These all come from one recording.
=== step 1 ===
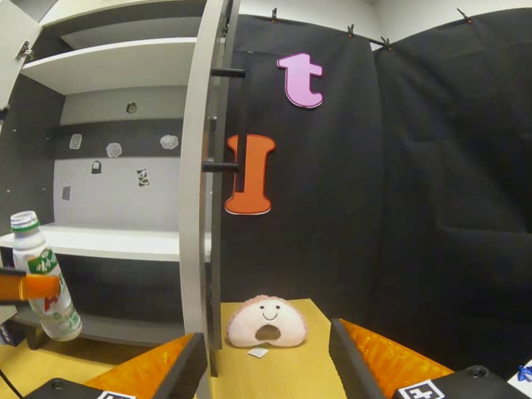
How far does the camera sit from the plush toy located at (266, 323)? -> Looks like 62.2 cm.
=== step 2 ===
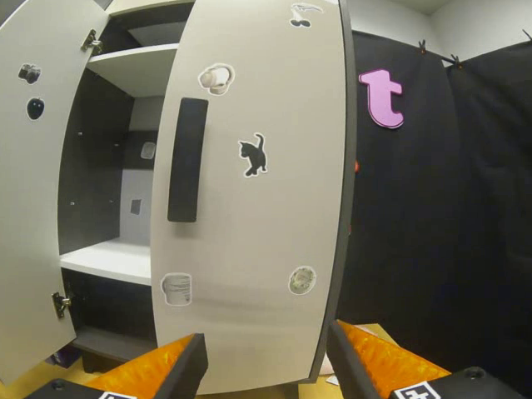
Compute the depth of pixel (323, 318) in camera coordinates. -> Estimated at 38.8 cm.
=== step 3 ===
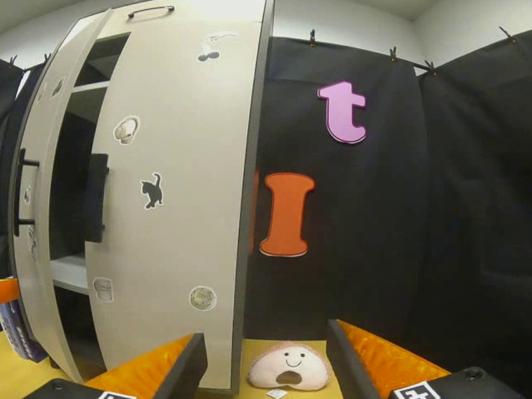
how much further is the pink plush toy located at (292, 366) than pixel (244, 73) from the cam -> Roughly 13.4 cm farther from the camera.
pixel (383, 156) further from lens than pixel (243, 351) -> yes
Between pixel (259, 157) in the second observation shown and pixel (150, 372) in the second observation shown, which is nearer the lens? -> Pixel (150, 372) in the second observation shown is closest.
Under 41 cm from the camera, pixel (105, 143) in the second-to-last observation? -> no
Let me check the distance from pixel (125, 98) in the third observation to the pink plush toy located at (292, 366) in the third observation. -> 77.6 cm or so.
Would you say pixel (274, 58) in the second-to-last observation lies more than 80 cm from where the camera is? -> no
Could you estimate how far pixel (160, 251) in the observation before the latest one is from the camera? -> That's 34.8 cm.
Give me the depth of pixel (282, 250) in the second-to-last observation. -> Close to 37.2 cm.
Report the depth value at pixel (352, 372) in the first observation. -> I'd say 8.5 cm.
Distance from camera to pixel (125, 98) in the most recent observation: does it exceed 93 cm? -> no
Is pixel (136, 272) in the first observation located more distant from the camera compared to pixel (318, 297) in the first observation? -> no
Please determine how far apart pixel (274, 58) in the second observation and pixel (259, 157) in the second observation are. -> Around 18.9 cm.
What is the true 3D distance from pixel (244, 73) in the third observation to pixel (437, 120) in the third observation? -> I'd say 96.4 cm.
